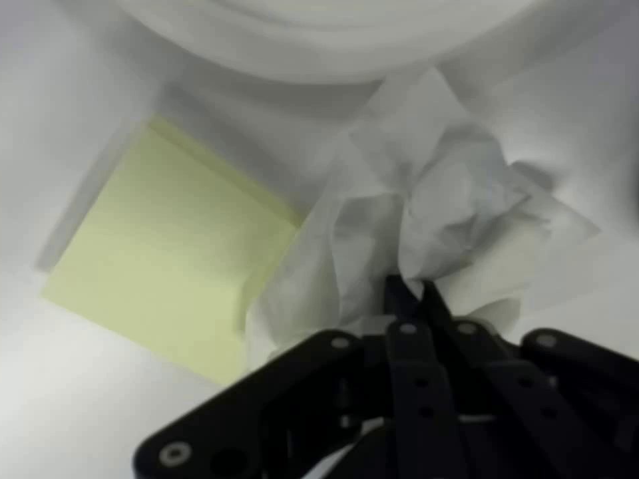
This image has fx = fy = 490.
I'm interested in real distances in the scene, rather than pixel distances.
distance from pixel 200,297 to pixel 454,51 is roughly eleven centimetres
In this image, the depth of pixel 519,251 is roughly fifteen centimetres.
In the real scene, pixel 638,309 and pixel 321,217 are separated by thirteen centimetres, point to point.
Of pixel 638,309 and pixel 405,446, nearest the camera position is pixel 405,446.
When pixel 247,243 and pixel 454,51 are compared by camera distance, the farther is pixel 247,243.
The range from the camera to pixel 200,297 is seventeen centimetres.
